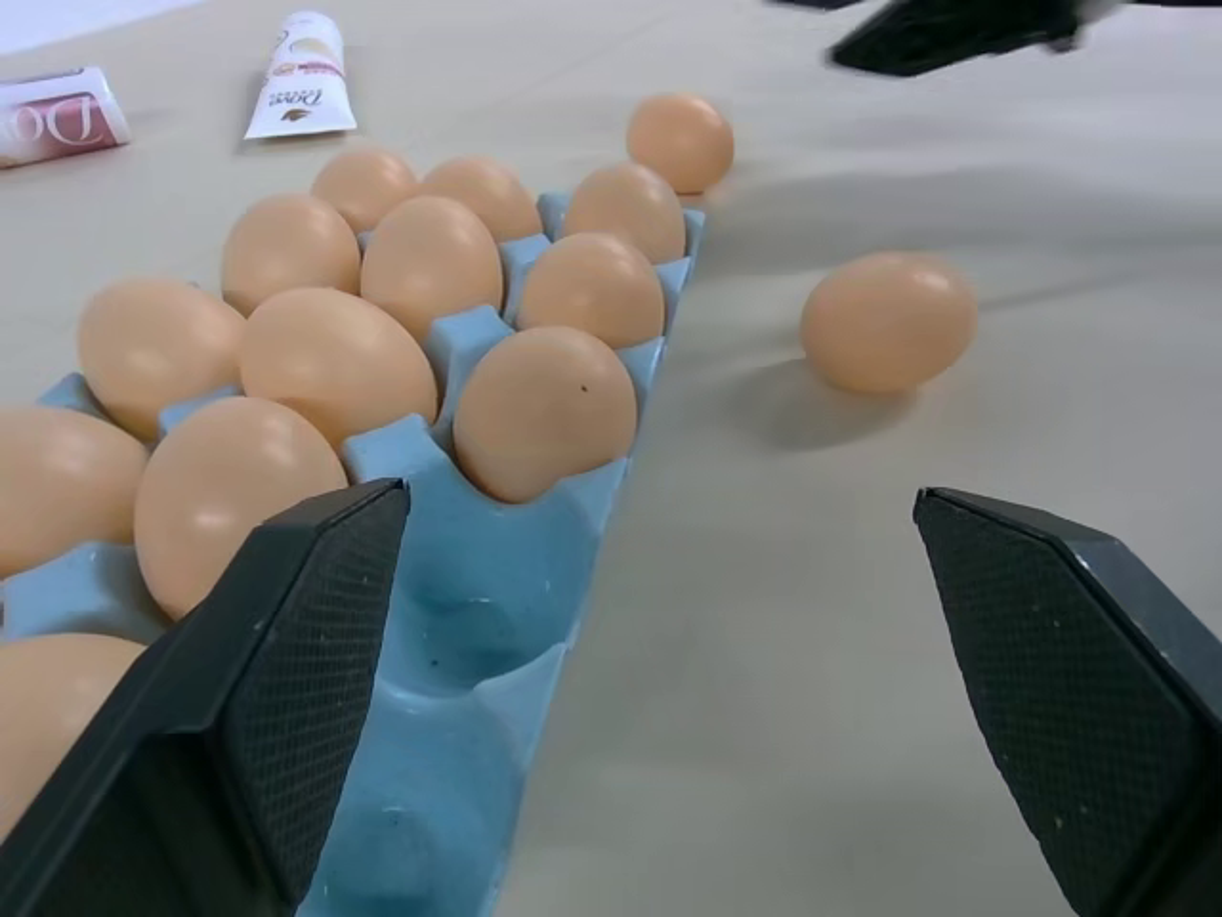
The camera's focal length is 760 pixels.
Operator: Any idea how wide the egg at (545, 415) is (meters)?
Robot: Roughly 0.044 meters.
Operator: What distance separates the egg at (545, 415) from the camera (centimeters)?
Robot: Roughly 16.6 centimeters.
